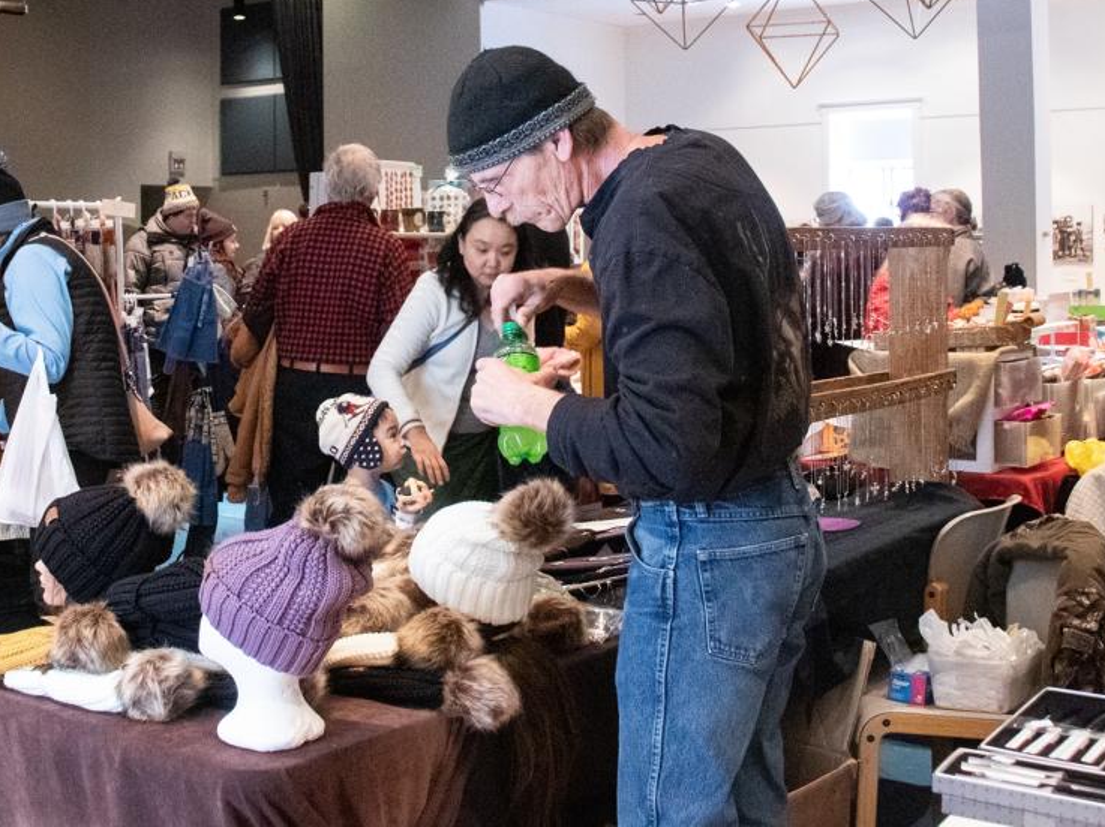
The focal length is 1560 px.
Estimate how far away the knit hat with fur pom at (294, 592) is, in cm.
213.7
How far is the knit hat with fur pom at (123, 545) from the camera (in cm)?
253.7
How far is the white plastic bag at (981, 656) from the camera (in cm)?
306.8
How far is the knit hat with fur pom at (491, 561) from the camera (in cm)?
247.3
